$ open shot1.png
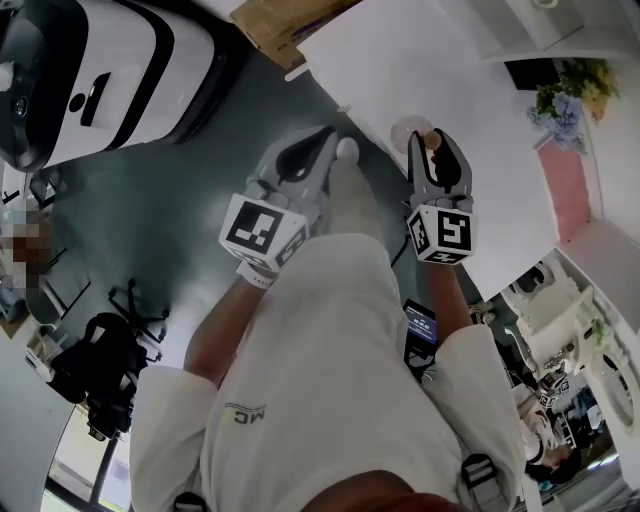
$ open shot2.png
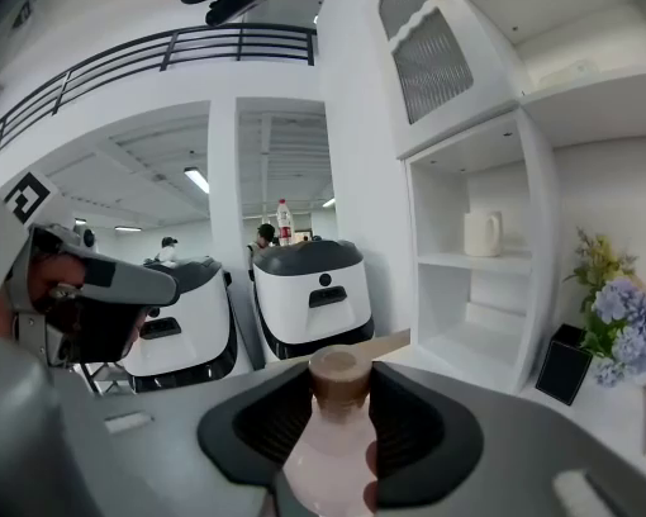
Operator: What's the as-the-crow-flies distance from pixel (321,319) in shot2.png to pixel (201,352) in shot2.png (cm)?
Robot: 51.1 cm
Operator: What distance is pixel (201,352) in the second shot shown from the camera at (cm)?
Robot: 66.8 cm
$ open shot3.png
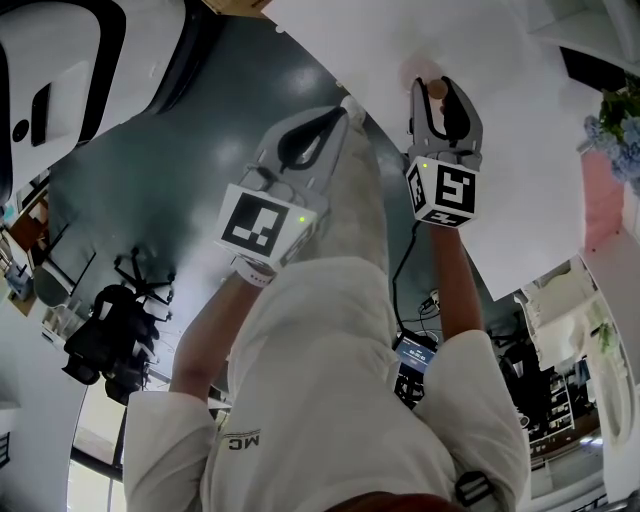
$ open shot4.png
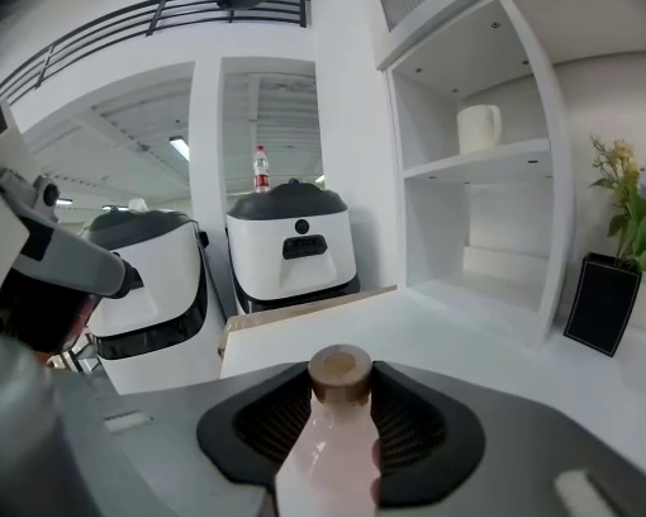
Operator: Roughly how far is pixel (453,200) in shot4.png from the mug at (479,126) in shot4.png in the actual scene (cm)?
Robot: 20.7 cm
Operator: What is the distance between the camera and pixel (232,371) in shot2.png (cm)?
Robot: 73.8 cm
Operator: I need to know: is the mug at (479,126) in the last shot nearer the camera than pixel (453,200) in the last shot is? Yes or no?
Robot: yes
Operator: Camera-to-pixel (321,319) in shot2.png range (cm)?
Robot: 77.2 cm
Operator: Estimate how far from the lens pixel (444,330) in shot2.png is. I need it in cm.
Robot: 47.6 cm
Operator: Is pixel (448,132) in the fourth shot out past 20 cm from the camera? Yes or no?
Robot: yes
